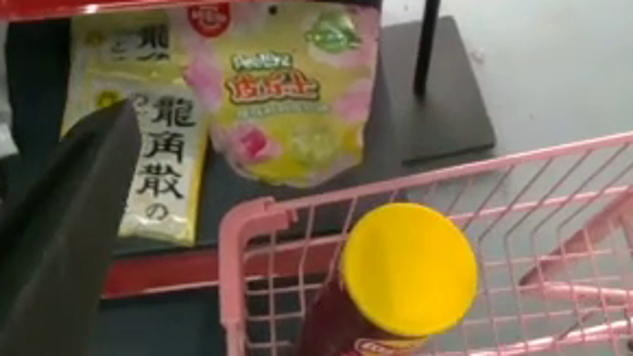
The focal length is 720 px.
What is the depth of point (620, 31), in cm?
146.8
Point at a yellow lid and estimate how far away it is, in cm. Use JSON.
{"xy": [409, 256], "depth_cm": 34.8}
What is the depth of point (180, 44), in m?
0.576
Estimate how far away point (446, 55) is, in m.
1.307
